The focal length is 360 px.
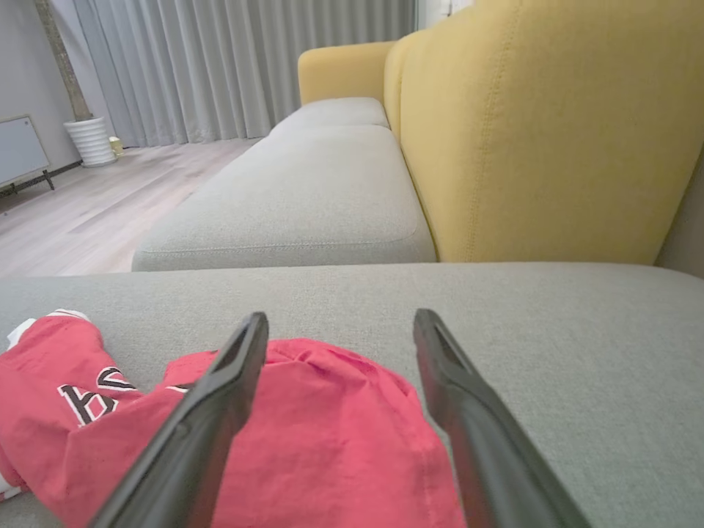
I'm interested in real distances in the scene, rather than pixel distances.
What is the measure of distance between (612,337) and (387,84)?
2.222 metres

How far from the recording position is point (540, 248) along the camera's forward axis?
0.534 m

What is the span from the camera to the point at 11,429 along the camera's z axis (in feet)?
0.622

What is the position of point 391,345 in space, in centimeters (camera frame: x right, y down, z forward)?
(3.4, 6.9, 30.3)

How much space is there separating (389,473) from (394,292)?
0.219 meters

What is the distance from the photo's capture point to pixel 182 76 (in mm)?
3490

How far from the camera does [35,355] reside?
0.911 feet

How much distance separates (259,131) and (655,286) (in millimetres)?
3785

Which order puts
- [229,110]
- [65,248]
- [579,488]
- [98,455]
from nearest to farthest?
[98,455], [579,488], [65,248], [229,110]

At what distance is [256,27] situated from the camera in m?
3.306

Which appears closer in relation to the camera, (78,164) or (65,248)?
(65,248)

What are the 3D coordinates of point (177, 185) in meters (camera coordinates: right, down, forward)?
(-1.131, -0.509, 2.319)

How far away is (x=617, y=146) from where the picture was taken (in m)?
0.465

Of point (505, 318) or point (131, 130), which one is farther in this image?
point (131, 130)

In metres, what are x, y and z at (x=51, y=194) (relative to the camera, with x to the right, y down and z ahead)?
(-2.043, -0.477, 2.359)

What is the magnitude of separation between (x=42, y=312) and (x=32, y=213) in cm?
223.6

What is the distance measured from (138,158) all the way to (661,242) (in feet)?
12.153

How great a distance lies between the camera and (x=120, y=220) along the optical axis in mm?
1790

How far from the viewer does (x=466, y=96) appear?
20.41 inches

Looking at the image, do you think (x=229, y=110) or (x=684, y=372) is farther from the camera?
(x=229, y=110)

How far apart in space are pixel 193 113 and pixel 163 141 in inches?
18.85

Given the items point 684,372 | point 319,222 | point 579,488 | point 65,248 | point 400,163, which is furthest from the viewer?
point 65,248

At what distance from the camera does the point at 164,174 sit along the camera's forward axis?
8.530 ft
